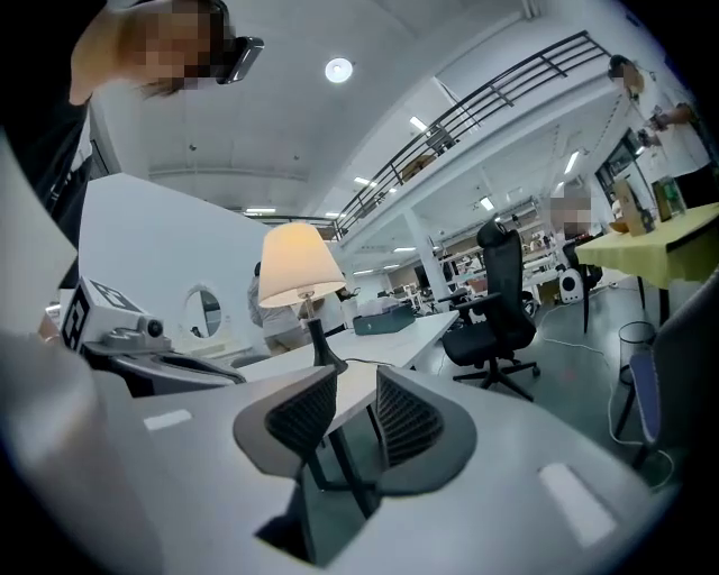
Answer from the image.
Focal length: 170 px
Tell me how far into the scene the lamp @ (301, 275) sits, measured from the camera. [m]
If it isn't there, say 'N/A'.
Estimated at 0.31 metres.
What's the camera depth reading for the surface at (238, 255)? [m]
Roughly 2.02 metres from the viewpoint.
